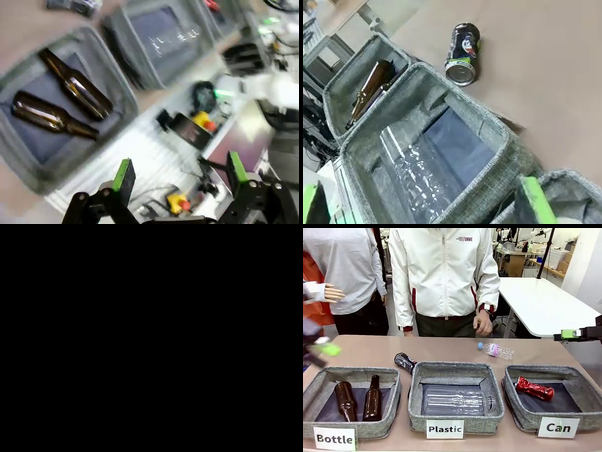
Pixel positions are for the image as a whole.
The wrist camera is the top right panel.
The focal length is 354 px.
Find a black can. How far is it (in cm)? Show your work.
Pixel: (463, 54)
Edges: (448, 53), (477, 55)
Apparent size = sqrt((477 - 448)^2 + (55 - 53)^2) = 29 px
Actual size: about 5.5 cm
Distance from the camera = focal length * actual size / apparent size = 354 * 5.5 / 29 = 67.1 cm
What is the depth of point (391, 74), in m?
0.86
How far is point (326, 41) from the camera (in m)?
2.21
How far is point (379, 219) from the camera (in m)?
0.49
